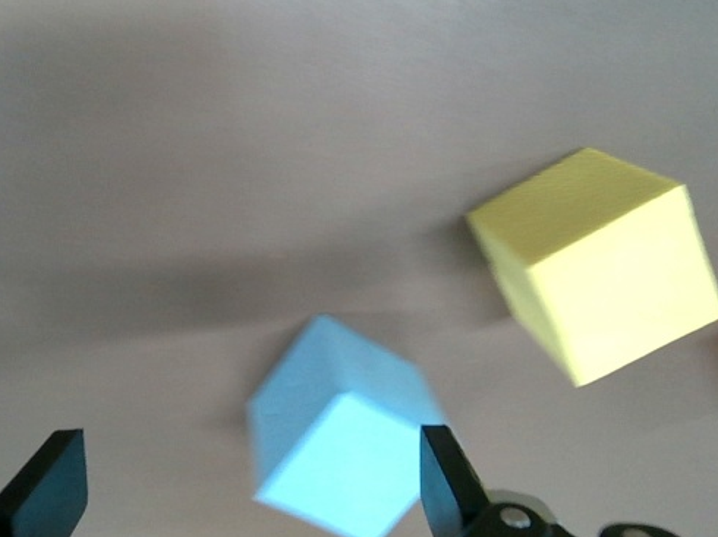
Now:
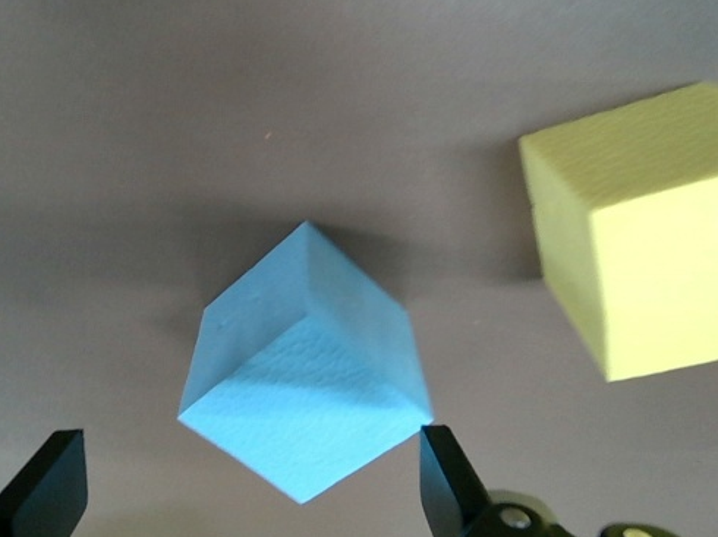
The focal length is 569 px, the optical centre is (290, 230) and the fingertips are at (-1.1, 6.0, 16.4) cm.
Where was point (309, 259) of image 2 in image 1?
[332, 345]
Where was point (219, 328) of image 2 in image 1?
[270, 417]
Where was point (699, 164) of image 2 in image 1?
[600, 214]
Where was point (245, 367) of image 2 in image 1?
[299, 445]
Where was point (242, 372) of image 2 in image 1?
[298, 449]
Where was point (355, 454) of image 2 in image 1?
[405, 492]
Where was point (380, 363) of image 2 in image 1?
[406, 414]
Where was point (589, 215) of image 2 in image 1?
[532, 267]
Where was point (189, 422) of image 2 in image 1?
[263, 499]
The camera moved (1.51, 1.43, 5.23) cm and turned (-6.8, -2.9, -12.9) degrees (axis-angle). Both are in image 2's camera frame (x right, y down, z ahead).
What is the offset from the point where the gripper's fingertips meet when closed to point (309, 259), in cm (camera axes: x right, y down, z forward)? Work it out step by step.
In image 1: (332, 345)
Lens distortion: small
With the camera's turn undone = (332, 345) rotated by (6.8, 2.9, 12.9) degrees = (341, 286)
Disparity in x = 341 - 309 = 32 px
Pixels from centre = 341 - 290 = 51 px
Depth = (focal length · move right - pixels from centre · move ahead) / disparity = (569 · 1.51 - 51 · 5.23) / 32 = (859.19 - 266.73) / 32 = 592.46 / 32 = 18.5 cm
Right of the camera = (x - centre x) · depth / focal length = (309 - 290) · 18.5 / 569 = 0.6 cm
Down from the camera = (y - centre y) · depth / focal length = (259 - 230) · 18.5 / 569 = 0.9 cm
Offset = (right, down, depth) - fingertips = (0.6, 0.9, 18.5) - (-1.1, 6.0, 16.4) = (1.7, -5.1, 2.1) cm
Would the fingertips close on that exact spot? no
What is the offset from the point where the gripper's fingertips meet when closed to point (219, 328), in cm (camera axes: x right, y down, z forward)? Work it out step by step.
In image 1: (270, 417)
Lens distortion: small
With the camera's turn undone = (270, 417) rotated by (6.8, 2.9, 12.9) degrees = (266, 339)
Disparity in x = 266 - 219 = 47 px
Pixels from centre = 266 - 290 = -24 px
Depth = (focal length · move right - pixels from centre · move ahead) / disparity = (569 · 1.51 - (-24) · 5.23) / 47 = (859.19 - (-125.52)) / 47 = 984.71 / 47 = 21.0 cm
Right of the camera = (x - centre x) · depth / focal length = (219 - 290) · 21.0 / 569 = -2.6 cm
Down from the camera = (y - centre y) · depth / focal length = (328 - 230) · 21.0 / 569 = 3.6 cm
Offset = (right, down, depth) - fingertips = (-2.6, 3.6, 21.0) - (-1.1, 6.0, 16.4) = (-1.5, -2.4, 4.6) cm
Would the fingertips close on that exact spot? no
